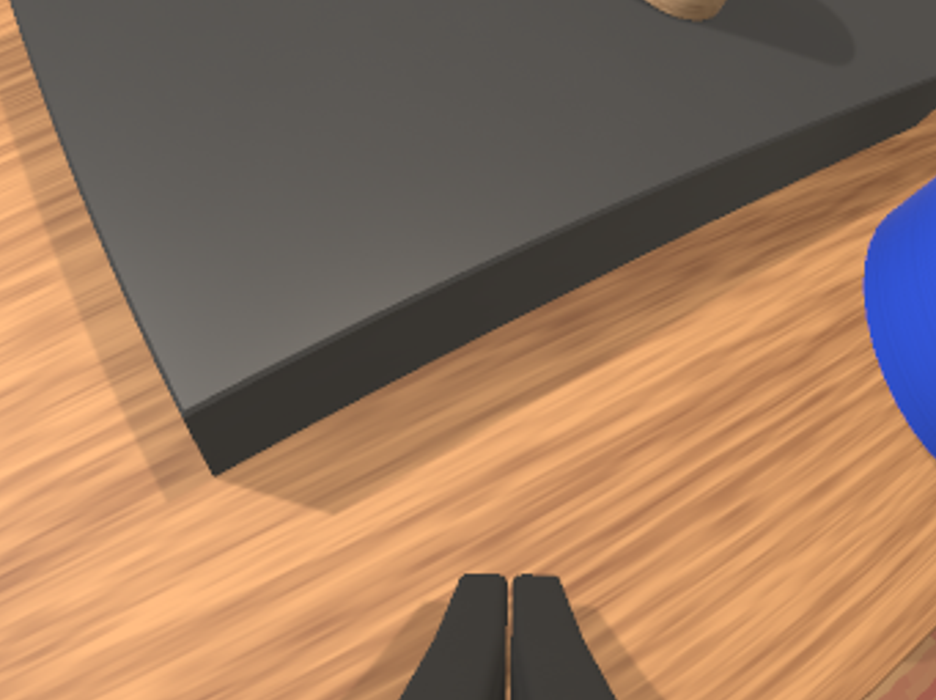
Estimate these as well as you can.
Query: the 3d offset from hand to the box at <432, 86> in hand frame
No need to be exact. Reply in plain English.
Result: 1 inch left, 4 inches up and 1 inch forward from the fingertips.
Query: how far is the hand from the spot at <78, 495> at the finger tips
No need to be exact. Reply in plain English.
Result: Roughly 3 inches.
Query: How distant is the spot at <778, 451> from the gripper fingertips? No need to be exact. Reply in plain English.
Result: The spot at <778, 451> is 3 inches away.
